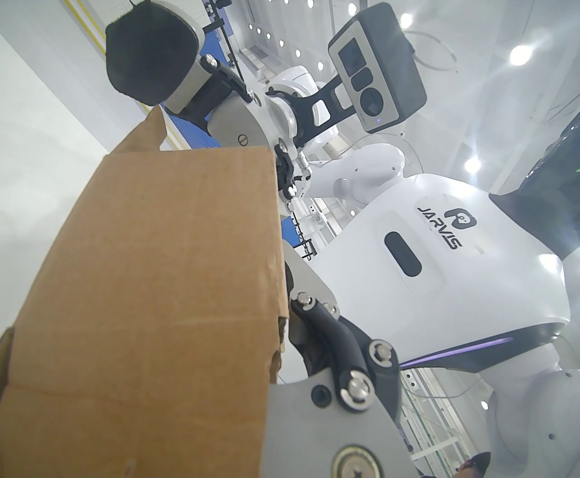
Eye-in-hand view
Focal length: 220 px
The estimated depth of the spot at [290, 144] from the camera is 19 cm.
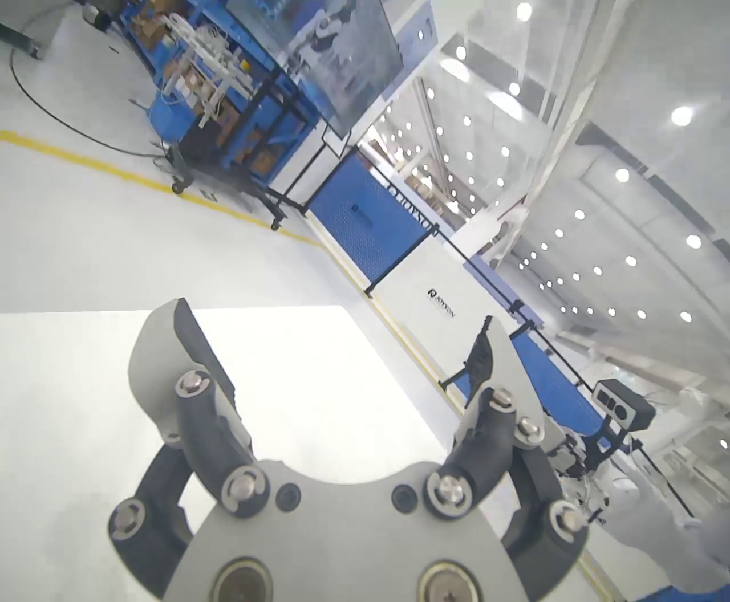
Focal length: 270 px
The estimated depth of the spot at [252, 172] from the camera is 276 cm.
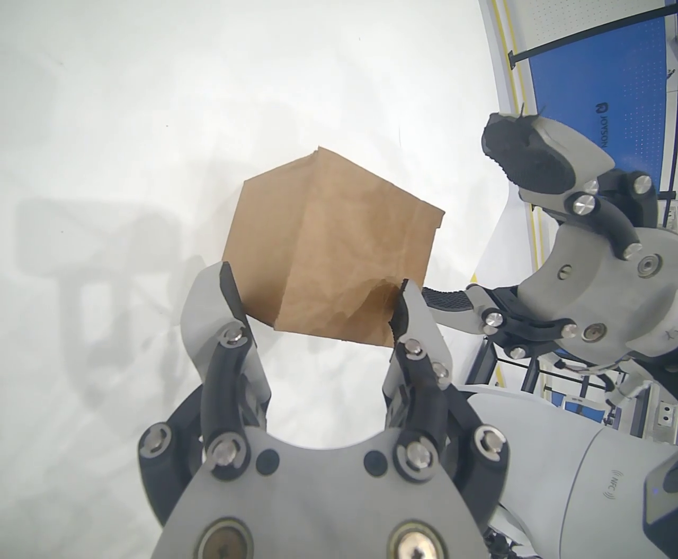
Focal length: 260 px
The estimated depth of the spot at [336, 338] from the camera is 12 cm.
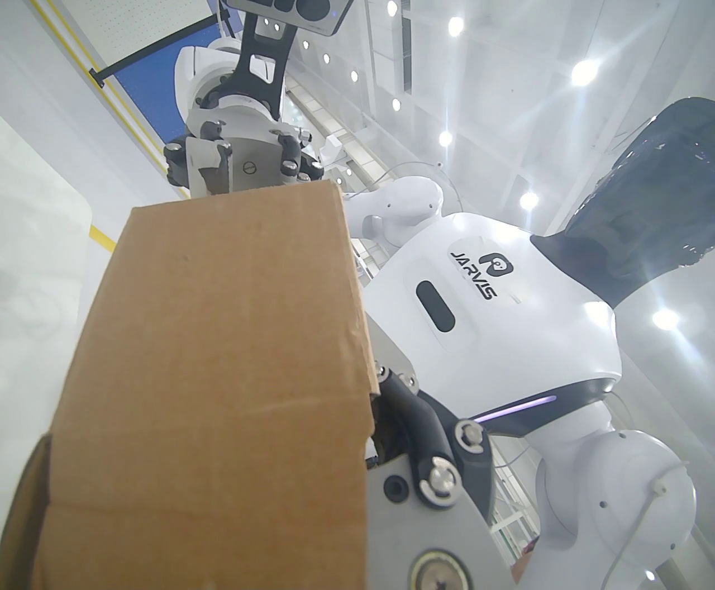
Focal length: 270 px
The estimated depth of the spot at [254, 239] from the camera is 8 cm.
